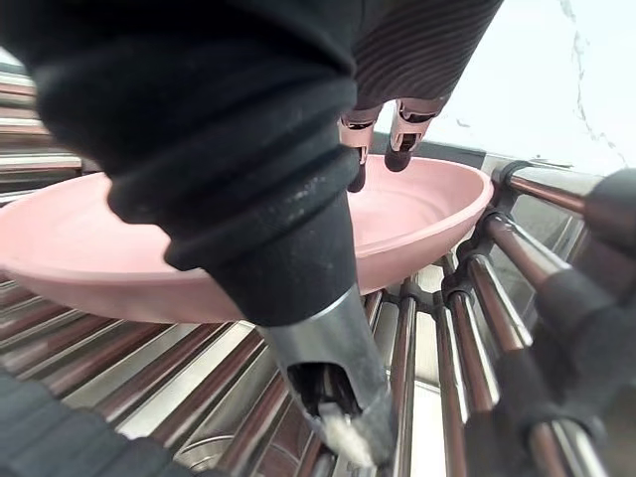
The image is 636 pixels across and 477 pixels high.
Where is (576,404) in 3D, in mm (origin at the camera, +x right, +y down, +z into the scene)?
(55, 32, 61)

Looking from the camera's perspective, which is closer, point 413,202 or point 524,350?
point 524,350

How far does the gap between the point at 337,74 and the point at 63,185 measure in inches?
8.19

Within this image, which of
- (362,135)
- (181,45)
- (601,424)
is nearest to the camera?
(181,45)

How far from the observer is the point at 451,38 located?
0.070 meters

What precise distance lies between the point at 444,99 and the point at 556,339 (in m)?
0.087

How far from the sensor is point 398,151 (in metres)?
0.165

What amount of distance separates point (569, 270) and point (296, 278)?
0.064 m

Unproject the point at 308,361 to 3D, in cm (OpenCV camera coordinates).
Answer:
(0.0, 2.6, 6.9)

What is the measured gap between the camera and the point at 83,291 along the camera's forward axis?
0.287 feet

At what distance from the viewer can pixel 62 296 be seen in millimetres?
93

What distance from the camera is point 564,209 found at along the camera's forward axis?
86mm

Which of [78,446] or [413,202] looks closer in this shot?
[78,446]

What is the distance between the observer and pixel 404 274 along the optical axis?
0.104 metres

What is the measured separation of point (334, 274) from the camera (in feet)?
0.207

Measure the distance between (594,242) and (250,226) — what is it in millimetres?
70

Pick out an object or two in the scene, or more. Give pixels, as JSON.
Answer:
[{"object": "dish", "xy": [417, 214]}]

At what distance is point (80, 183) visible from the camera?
193mm
